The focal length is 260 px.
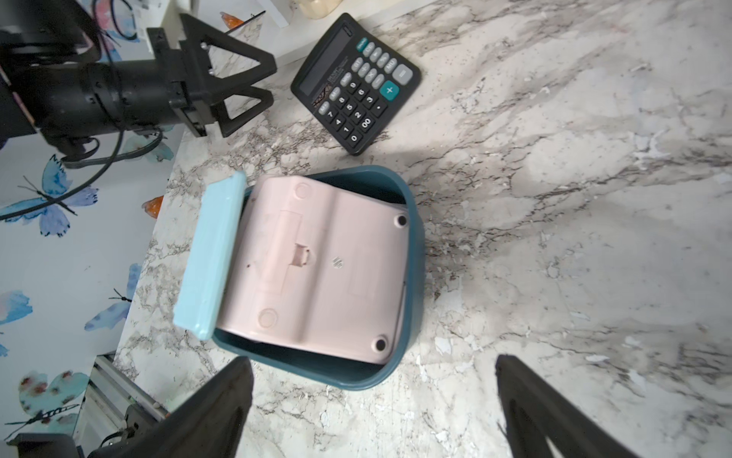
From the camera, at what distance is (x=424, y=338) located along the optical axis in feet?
0.75

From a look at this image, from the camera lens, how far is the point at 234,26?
0.61 metres

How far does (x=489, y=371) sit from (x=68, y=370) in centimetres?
75.4

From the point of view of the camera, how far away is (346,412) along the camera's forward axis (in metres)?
0.25

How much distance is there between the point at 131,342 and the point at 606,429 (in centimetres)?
67.9

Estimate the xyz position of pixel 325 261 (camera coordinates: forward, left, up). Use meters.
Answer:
(0.192, 0.032, -0.023)

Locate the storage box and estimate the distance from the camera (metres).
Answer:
[414, 223], 0.188 metres

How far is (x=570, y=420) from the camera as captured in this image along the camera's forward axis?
0.07m

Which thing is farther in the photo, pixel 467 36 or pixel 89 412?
pixel 89 412

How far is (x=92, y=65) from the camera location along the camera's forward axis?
0.22m

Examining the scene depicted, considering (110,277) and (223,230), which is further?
(110,277)

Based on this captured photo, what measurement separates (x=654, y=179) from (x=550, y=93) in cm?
10.0

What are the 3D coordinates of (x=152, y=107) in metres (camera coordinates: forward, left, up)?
(0.239, 0.202, 0.105)

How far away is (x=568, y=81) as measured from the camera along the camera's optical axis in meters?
0.22

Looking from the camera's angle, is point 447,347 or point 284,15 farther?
point 284,15

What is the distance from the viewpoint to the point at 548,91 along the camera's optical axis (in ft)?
0.75

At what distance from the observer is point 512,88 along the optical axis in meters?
0.24

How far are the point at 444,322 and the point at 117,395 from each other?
1.936 ft
